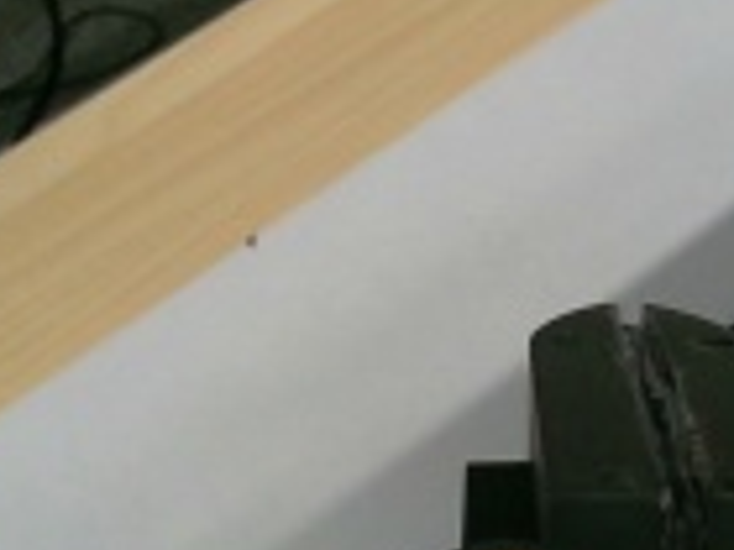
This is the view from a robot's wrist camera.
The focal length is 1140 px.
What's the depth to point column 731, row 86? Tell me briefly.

It's roughly 31.0 cm from the lens.

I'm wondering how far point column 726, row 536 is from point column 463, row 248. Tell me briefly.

Around 22.5 cm.

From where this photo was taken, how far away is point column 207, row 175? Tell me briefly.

Approximately 36.4 cm.

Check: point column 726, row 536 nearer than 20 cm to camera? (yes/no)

yes

